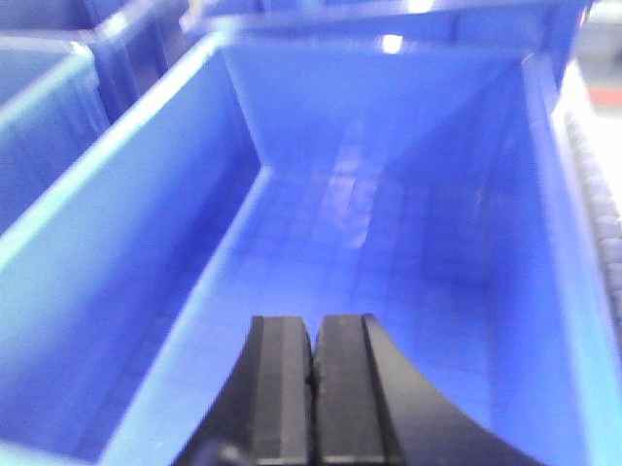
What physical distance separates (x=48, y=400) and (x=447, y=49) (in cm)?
48.1

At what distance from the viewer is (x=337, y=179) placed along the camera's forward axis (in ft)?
2.056

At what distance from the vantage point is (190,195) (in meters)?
0.513

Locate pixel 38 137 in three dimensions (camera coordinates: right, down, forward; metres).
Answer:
(-0.270, -0.079, 0.477)

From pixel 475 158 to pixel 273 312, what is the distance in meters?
0.300

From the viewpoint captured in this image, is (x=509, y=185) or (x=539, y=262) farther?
(x=509, y=185)

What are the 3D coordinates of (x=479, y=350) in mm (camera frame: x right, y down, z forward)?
(145, 116, 419)

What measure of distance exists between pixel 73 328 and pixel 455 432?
357 mm

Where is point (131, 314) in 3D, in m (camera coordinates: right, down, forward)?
(-0.161, 0.086, 0.431)

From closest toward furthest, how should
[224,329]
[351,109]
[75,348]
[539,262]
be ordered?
[539,262] < [75,348] < [224,329] < [351,109]

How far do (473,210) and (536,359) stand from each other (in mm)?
289

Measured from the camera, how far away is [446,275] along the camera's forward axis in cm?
48.9

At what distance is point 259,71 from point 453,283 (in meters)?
0.323

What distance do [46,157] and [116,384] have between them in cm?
24.0

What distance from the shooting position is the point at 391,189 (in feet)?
1.978

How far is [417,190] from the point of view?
598mm

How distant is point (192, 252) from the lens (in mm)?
527

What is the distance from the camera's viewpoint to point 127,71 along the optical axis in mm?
604

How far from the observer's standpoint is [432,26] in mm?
544

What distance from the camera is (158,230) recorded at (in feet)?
1.509

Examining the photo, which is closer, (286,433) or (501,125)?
(286,433)

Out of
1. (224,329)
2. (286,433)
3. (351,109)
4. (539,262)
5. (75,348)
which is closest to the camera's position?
(286,433)

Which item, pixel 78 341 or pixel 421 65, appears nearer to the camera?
pixel 78 341
